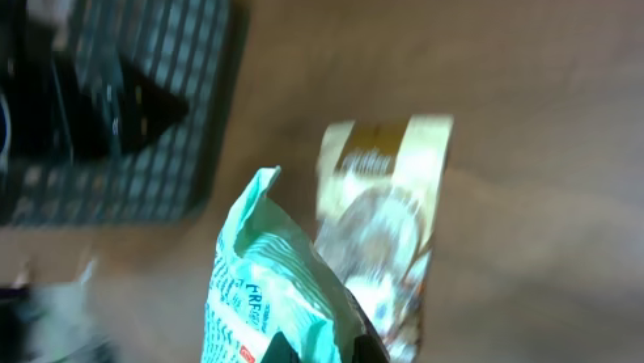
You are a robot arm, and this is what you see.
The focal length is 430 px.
Question: How far back from the spot at 416,51 is the spot at 174,37 along the optical axis?
Answer: 102 millimeters behind.

Question: camera distance: the spot at 145,38 less than the spot at 423,307? Reply YES or NO.
Answer: NO

Question: please estimate depth for the spot at 381,298
Answer: Approximately 390 millimeters.

Question: Is the spot at 282,199 more than 940 millimeters from where the picture was taken? Reply YES or NO.
Answer: NO

Question: What's the z-distance of the spot at 90,33 from the camera?
Answer: About 469 millimeters.

Question: What's the as-the-crow-flies distance from the spot at 416,51 to the spot at 174,37?
Answer: Looks like 303 millimeters.

